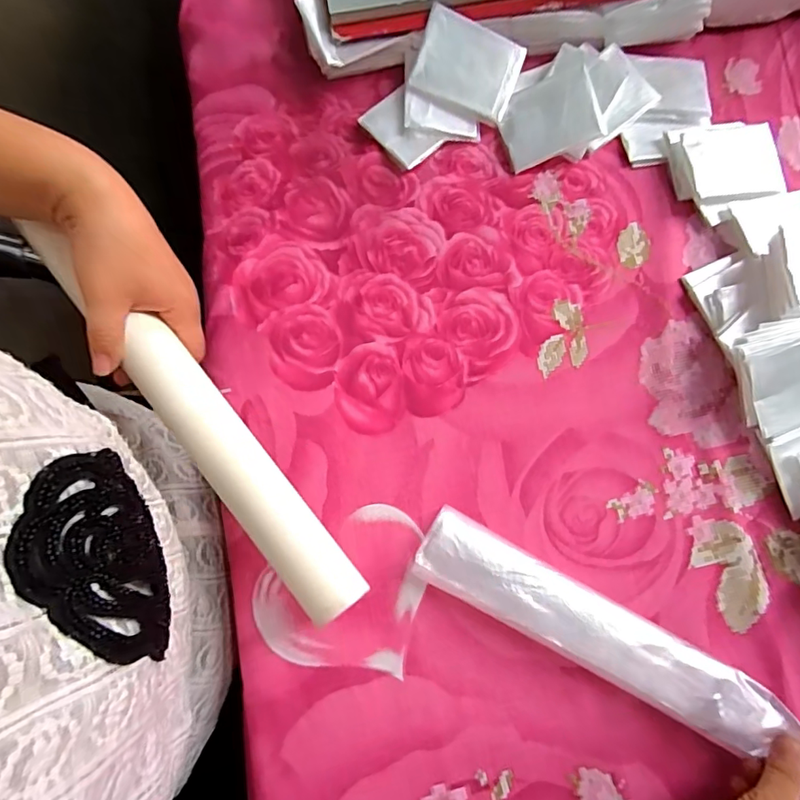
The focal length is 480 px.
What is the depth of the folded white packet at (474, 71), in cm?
40.5
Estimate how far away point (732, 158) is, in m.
0.406
